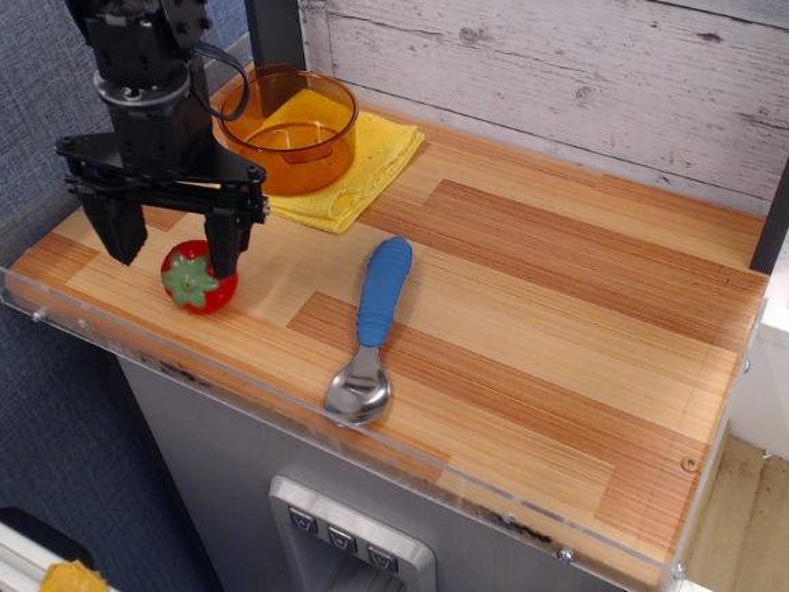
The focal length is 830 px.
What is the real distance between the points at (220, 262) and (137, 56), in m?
0.116
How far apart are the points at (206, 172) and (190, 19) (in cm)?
7.2
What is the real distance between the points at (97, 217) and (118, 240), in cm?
1.7
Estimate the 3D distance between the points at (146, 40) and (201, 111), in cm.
6.6
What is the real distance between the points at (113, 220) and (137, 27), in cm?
11.6
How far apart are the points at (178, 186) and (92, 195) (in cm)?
4.0
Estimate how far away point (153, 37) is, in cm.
33.8
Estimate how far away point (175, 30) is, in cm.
33.8
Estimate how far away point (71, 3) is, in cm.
33.4
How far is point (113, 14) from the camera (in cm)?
33.6
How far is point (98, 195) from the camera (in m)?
0.402
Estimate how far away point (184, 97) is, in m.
0.379
